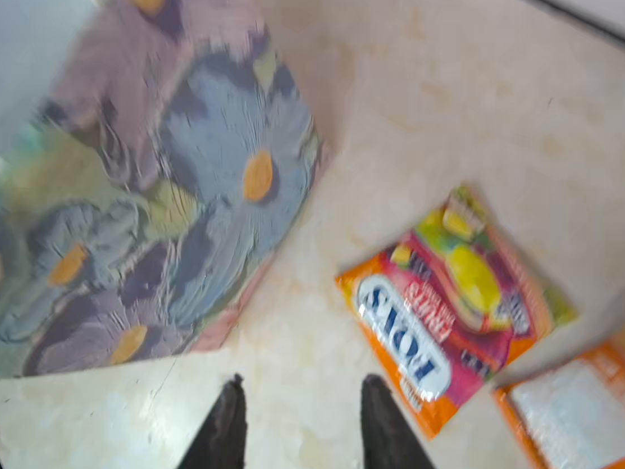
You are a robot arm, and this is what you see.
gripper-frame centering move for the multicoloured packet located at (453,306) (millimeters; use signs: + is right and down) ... [129, 137]
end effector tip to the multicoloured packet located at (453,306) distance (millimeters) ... 255
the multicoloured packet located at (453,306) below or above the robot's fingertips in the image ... above
